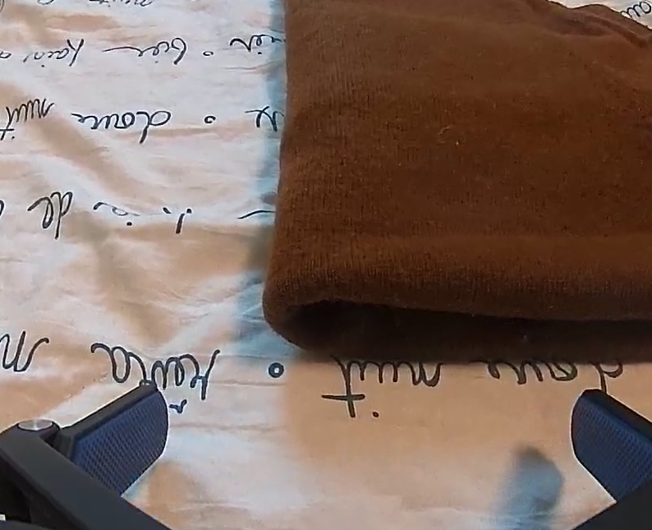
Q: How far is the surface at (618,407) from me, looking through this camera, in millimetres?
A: Roughly 117 mm.
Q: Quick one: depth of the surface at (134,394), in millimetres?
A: The camera is 131 mm from the surface at (134,394).
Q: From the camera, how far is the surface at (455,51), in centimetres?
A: Close to 23.5 cm.
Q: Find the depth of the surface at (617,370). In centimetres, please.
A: Close to 17.5 cm.
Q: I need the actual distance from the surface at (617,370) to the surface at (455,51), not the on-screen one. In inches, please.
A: It comes to 5.5 in.
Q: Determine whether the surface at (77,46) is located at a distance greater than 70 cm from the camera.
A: Nope
